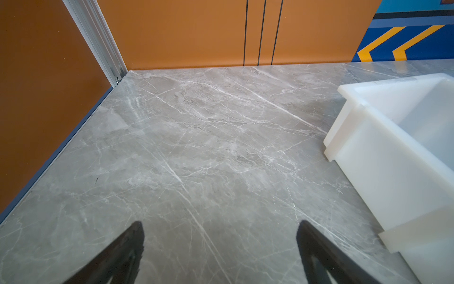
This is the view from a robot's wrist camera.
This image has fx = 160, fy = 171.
Estimate the straight-line distance from the gripper tips to the small white rectangular bin at pixel (388, 142). Measure in meters.
0.152 m.

